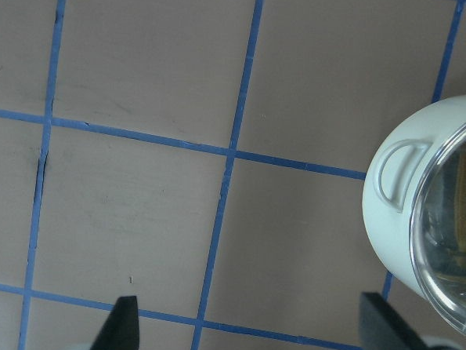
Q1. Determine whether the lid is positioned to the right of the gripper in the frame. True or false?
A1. True.

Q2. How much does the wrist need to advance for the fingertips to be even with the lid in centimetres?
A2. ~27.5cm.

